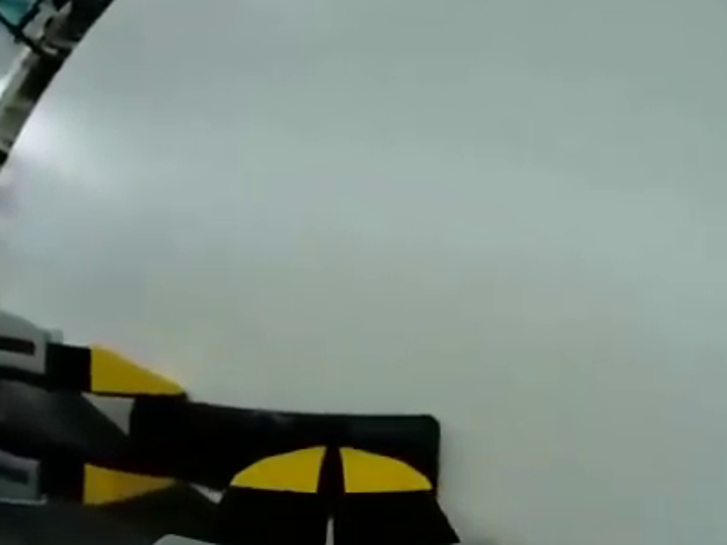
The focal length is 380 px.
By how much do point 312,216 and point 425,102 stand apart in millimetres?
83

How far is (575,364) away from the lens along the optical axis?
0.408 ft

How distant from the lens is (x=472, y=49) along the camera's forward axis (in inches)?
7.19

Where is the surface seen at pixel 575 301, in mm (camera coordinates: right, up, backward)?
(82, -11, -131)

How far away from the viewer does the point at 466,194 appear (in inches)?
6.28

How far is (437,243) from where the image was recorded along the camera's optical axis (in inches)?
6.19

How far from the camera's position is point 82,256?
248mm

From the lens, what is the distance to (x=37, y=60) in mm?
1251

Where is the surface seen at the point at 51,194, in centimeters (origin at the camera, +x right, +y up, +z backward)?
(-34.5, 8.6, -31.7)

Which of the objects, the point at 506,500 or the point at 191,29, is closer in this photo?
the point at 506,500

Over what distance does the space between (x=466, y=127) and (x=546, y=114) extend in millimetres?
41

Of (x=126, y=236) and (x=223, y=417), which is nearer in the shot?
(x=223, y=417)

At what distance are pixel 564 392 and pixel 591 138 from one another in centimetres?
11.1

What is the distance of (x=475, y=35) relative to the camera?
18.5 centimetres

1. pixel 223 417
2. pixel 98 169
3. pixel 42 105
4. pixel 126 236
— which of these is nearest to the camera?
pixel 223 417

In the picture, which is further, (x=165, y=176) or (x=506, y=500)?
(x=165, y=176)

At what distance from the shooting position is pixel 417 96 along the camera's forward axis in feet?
0.604

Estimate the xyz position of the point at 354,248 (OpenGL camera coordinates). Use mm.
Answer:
(-4, 10, -169)

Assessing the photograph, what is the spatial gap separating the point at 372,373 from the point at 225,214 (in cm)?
12.1

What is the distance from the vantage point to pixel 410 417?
0.122 meters

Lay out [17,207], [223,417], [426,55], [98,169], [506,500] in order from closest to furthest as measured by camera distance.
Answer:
[506,500], [223,417], [426,55], [98,169], [17,207]

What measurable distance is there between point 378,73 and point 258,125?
3.15 inches

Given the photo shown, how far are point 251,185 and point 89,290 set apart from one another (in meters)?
0.155
